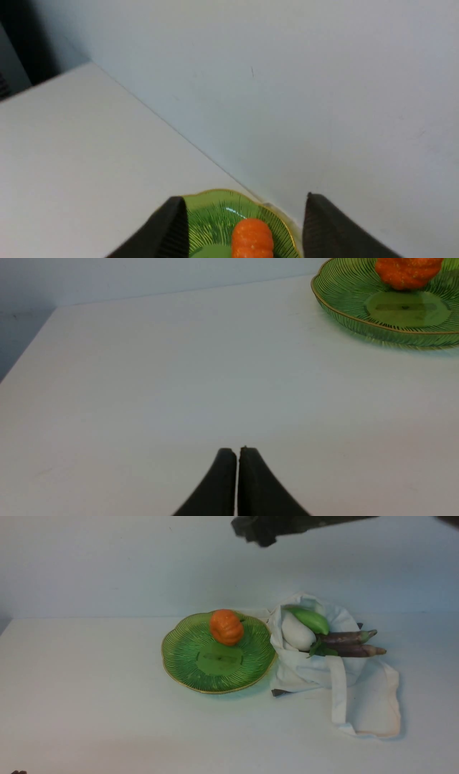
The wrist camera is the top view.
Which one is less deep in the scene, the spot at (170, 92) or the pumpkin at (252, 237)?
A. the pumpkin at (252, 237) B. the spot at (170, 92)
A.
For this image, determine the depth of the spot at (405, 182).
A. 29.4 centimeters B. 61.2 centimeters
A.
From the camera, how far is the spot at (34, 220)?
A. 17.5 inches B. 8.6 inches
A.
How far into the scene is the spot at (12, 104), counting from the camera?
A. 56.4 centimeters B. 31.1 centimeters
A.
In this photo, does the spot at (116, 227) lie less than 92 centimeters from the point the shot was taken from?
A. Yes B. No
A.
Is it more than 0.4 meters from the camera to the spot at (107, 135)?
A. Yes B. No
A.
